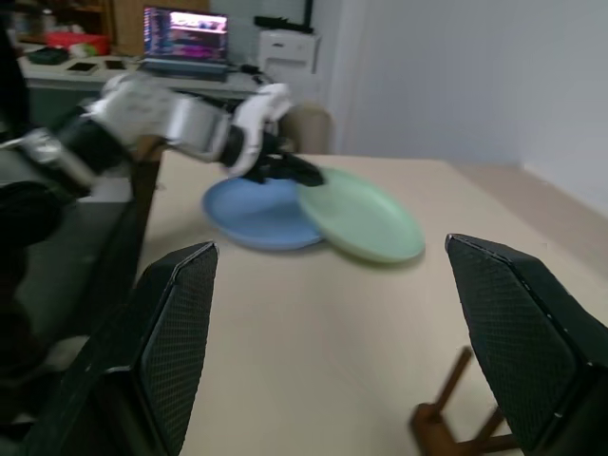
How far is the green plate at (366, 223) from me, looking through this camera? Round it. 54 centimeters
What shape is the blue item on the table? Round, like a plate
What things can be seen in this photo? A robot arm, a blue plate, a green plate, a table, a brown wooden object, a laptop and a white wall are in view.
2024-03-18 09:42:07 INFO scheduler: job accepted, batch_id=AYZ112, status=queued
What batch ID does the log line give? The batch ID is AYZ112.
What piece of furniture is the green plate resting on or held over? Table
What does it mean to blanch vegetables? Boil briefly, then chill in ice water
